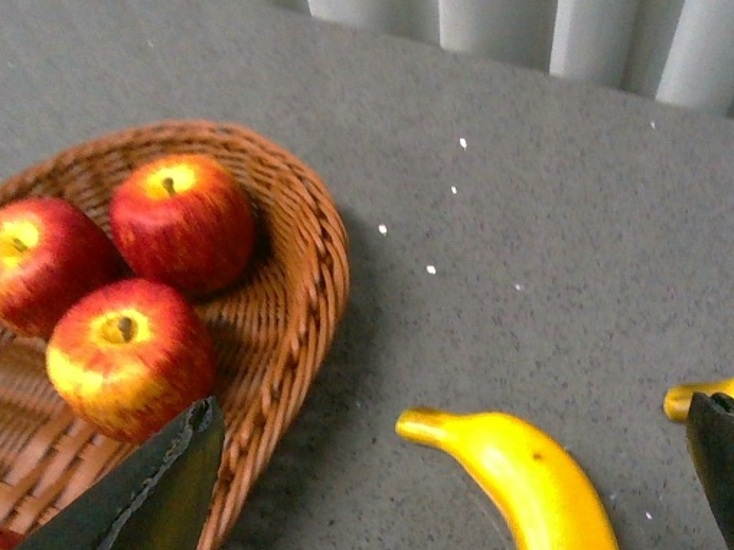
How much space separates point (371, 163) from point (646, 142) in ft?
0.618

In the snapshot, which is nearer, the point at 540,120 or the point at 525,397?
the point at 525,397

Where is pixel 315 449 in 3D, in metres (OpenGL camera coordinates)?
(-0.025, -0.086, -0.283)

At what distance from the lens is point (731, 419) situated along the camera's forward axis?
87mm

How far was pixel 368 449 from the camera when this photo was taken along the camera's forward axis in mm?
280

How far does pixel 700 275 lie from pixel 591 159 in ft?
0.355

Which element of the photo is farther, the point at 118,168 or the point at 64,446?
the point at 118,168

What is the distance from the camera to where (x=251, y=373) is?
30.1 centimetres

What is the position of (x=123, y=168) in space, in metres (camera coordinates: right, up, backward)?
(-0.151, 0.066, -0.362)

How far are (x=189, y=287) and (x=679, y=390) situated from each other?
0.820 ft

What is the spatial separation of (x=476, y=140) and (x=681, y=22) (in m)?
0.154

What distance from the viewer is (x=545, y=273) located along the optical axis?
327 mm

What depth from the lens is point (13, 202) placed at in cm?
31.5

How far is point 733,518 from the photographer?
9.0 cm

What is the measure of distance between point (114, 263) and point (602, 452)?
0.268m

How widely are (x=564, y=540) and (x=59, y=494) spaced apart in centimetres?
23.0

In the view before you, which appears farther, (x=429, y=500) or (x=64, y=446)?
(x=64, y=446)

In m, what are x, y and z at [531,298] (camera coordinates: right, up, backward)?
(0.092, -0.013, -0.318)

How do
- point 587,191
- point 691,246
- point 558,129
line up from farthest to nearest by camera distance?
point 558,129 > point 587,191 > point 691,246

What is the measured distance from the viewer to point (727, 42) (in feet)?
1.200

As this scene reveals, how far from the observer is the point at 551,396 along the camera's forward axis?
28.1cm

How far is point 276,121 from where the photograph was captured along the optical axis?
453 millimetres

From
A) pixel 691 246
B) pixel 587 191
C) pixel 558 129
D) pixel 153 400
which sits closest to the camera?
pixel 153 400
